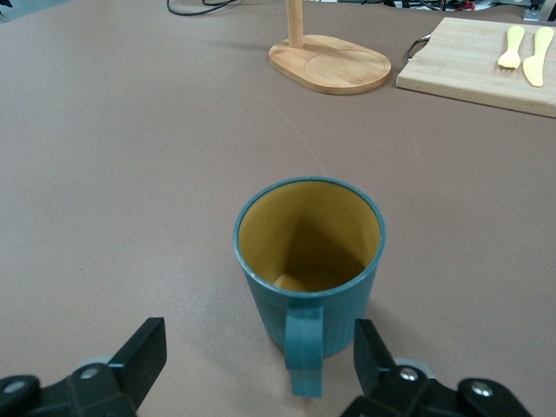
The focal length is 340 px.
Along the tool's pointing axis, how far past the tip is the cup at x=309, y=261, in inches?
roughly 4.4 in
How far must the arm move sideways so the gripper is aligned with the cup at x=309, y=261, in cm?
3.4 cm to the right
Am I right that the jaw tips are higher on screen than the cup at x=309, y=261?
no
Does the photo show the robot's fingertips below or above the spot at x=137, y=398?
above
